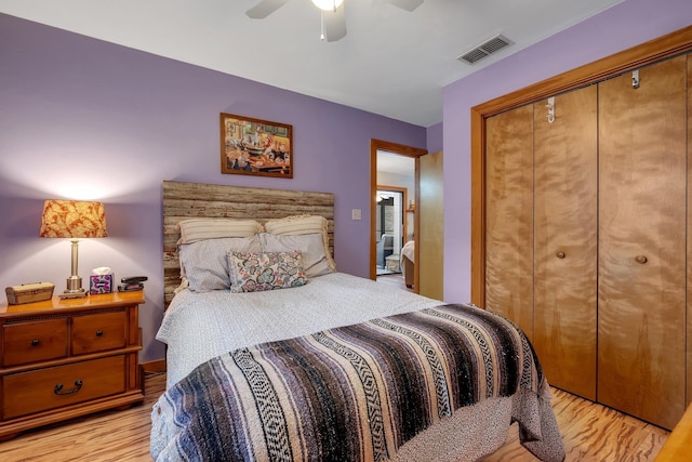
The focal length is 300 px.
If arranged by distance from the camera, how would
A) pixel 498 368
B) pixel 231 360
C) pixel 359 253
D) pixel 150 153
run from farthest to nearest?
pixel 359 253 > pixel 150 153 > pixel 498 368 > pixel 231 360

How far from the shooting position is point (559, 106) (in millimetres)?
2082

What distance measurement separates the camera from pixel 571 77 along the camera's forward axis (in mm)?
1992

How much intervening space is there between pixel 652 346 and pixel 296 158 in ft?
9.54

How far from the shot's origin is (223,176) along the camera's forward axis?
8.68 feet

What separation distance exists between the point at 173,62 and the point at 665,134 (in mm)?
3320

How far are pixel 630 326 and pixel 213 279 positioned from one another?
2589 millimetres

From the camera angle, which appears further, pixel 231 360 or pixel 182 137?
pixel 182 137

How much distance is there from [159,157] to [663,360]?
353 centimetres

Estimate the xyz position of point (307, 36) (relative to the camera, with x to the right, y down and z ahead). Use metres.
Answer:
(-0.27, -1.36, 2.11)

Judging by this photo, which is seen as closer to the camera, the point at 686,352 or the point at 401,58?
the point at 686,352

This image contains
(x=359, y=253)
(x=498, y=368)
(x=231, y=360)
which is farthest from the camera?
(x=359, y=253)

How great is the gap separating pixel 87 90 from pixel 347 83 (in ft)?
6.56

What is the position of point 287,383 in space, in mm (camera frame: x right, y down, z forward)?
(-159, 411, 813)

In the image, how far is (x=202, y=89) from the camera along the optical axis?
2529 millimetres

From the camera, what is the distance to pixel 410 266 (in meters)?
5.63

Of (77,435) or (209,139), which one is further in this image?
(209,139)

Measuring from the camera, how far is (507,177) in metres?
2.40

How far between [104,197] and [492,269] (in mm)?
3050

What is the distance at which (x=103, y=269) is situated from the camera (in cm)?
205

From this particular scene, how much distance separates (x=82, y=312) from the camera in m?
1.74

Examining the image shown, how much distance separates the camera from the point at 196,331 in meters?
1.23

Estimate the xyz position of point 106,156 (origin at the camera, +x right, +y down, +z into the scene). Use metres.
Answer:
(-1.73, -0.54, 2.18)
